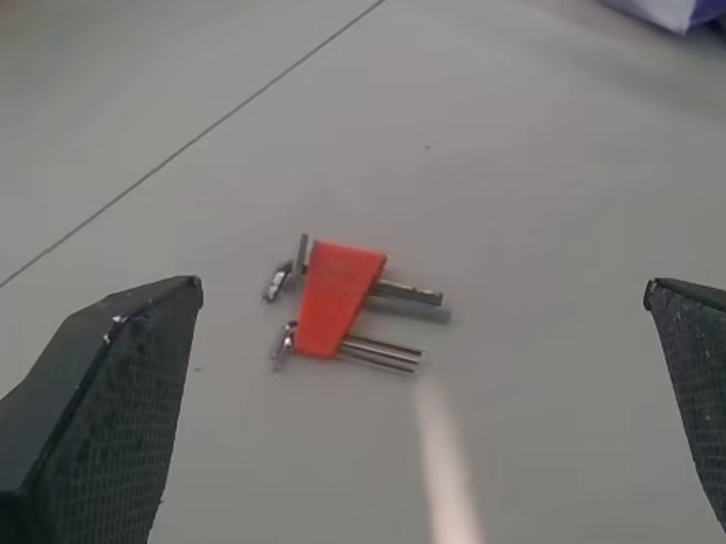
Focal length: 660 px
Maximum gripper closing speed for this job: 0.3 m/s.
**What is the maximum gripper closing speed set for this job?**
0.3 m/s

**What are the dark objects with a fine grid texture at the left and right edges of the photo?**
The gripper's fingers

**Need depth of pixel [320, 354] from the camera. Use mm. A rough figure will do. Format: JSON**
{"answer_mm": 233}

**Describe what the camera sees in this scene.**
A small orange-red piece holding several metal rods with bent ends lies on a pale, plain surface. Dark textured gripper fingers show at the left and right edges, and a thin dark line crosses the surface at the upper left. Part of a white and purple item is visible in the top right corner.

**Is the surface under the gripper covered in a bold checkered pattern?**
No, the surface is plain and pale.

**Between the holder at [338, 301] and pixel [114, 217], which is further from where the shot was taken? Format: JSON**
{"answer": "pixel [114, 217]"}

